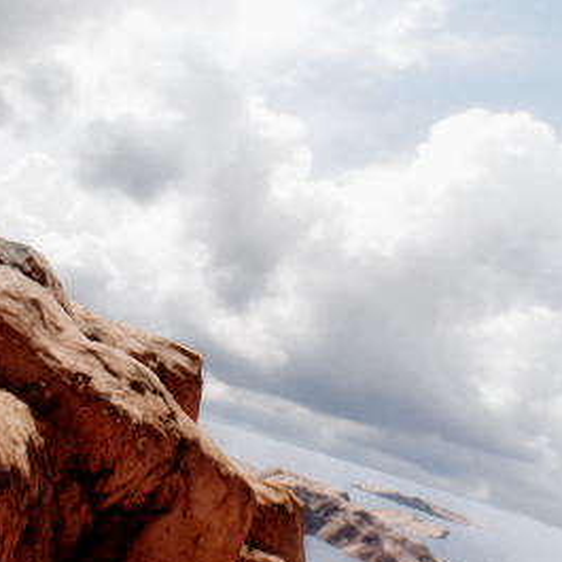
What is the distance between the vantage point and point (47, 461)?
26.9 m

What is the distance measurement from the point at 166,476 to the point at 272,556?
23978 mm

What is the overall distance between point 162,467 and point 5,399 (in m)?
9.30

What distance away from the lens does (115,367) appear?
3425 cm

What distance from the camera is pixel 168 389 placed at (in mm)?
43045

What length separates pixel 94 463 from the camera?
95.5ft

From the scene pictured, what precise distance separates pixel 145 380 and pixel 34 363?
750 centimetres

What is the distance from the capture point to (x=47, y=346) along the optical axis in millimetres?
30579

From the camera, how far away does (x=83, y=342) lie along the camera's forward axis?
114 ft

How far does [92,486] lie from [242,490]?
37.8ft

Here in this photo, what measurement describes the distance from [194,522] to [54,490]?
10.3 meters

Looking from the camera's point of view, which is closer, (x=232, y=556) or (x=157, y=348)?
(x=232, y=556)

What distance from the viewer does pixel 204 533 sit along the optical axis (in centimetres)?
3580

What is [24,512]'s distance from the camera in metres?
21.8

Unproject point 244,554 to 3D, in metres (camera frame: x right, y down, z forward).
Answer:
(-3.16, 20.26, 52.56)

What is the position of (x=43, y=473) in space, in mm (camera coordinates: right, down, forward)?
(-9508, 7740, 26204)

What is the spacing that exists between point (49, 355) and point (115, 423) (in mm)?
4374

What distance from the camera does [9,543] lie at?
20624mm

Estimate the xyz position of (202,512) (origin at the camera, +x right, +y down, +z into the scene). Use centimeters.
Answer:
(-430, 1187, 3577)
